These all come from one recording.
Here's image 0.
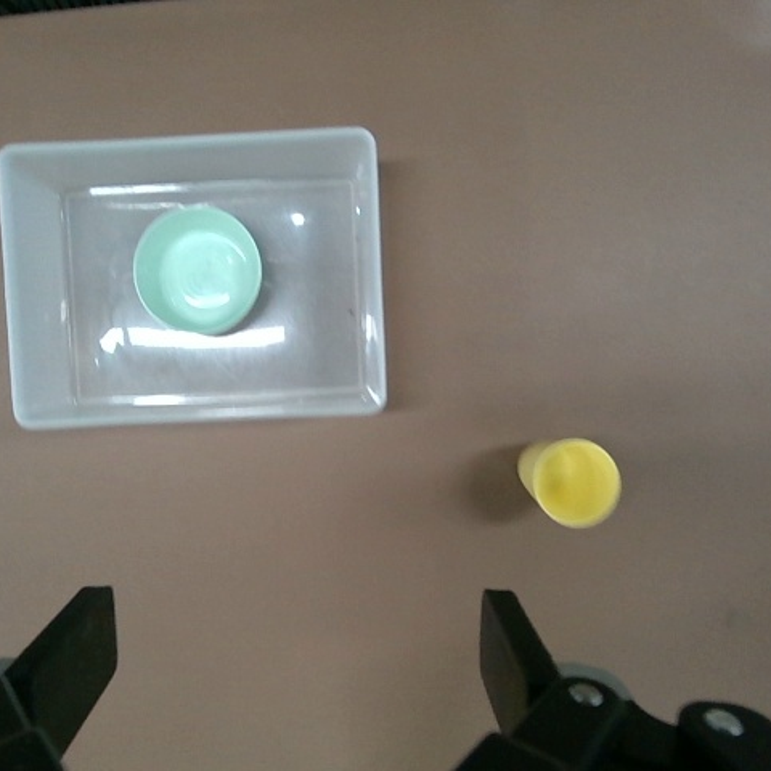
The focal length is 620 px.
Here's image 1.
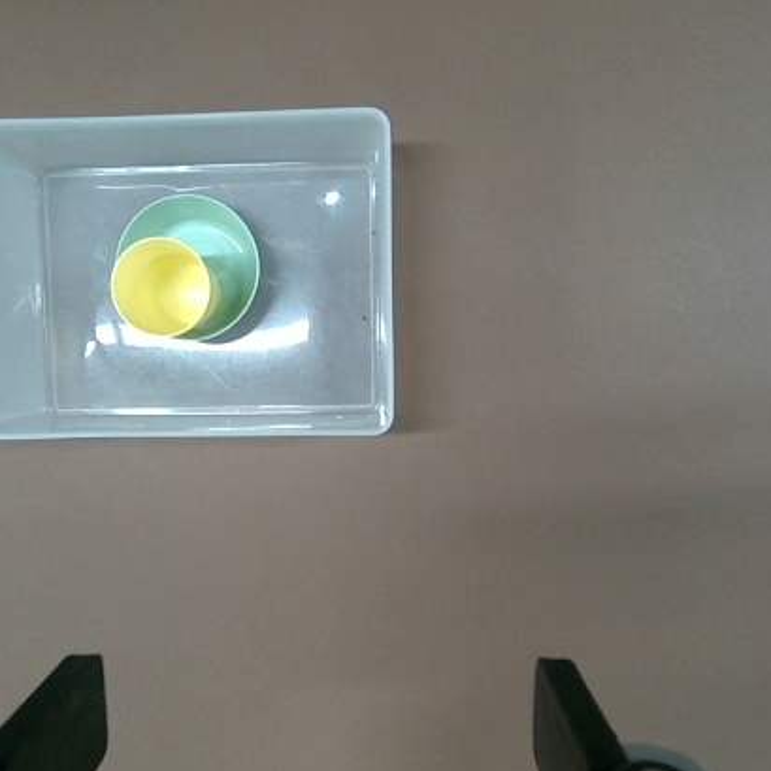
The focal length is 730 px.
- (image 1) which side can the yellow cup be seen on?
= left
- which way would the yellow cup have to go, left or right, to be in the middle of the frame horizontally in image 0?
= left
